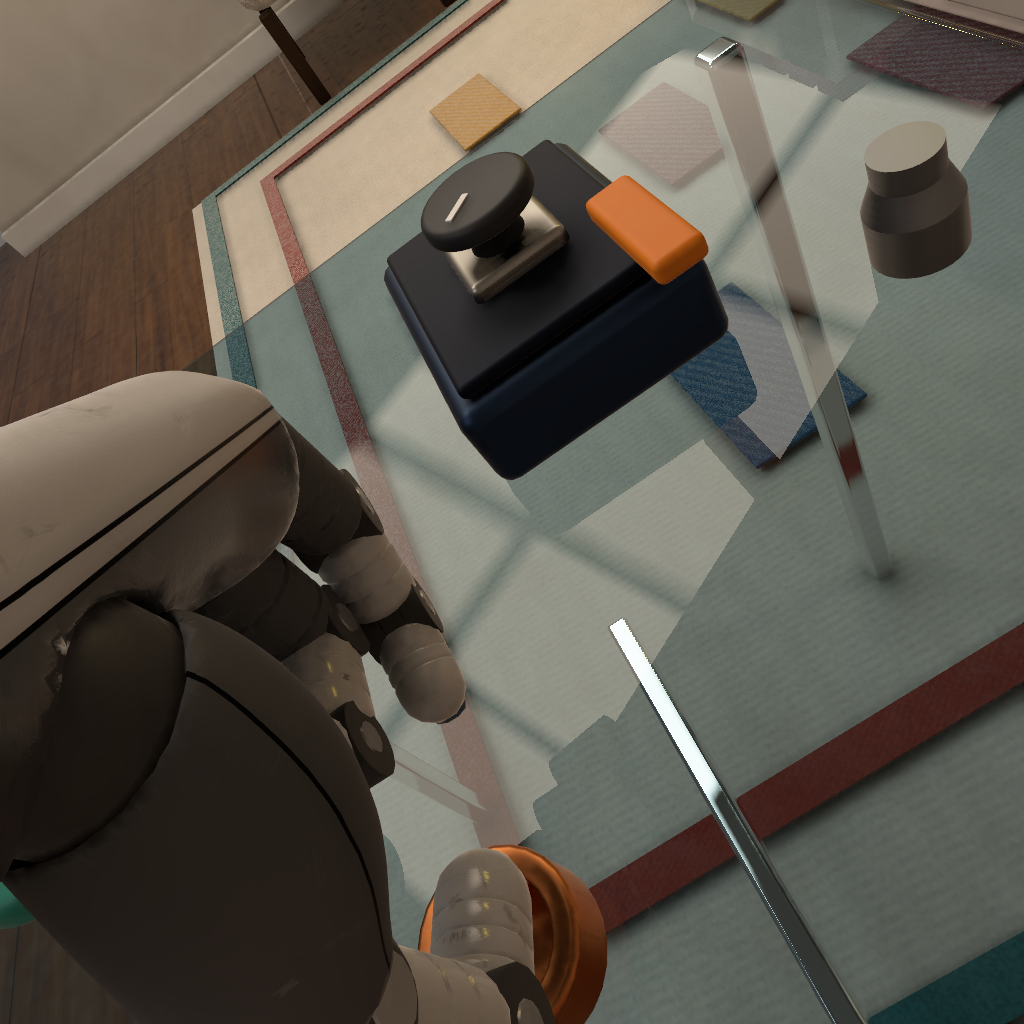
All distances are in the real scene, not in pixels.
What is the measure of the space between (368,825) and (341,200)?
248.9cm

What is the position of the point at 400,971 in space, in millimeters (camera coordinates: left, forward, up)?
(18, 129, -73)

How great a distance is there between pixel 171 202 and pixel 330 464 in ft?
11.328

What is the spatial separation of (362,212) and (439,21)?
1006mm

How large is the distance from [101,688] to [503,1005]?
10.6 centimetres

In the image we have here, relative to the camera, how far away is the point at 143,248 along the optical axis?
303.9 cm

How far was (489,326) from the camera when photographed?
333 millimetres

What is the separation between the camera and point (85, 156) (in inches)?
143.86

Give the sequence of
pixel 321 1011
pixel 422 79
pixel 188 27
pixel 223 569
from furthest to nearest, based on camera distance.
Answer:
1. pixel 188 27
2. pixel 422 79
3. pixel 223 569
4. pixel 321 1011

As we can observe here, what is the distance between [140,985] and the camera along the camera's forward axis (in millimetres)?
99

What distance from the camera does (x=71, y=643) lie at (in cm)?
9.3

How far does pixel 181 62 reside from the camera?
355.1 centimetres

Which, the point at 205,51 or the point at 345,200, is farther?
the point at 205,51

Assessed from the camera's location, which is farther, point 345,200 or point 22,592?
point 345,200

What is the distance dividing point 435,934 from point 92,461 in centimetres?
12.7

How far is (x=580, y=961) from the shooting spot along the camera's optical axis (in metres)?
0.216

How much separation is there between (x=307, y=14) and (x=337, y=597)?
4.066 m

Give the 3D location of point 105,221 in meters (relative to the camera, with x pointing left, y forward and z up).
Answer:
(1.733, 3.475, 1.238)

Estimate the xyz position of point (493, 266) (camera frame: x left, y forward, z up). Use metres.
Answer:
(0.008, 0.342, 0.103)

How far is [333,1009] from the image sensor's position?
11.1 centimetres

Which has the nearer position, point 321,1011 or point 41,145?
point 321,1011

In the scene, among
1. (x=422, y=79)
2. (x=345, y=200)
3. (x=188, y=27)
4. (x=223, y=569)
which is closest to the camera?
(x=223, y=569)

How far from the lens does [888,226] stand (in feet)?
0.972
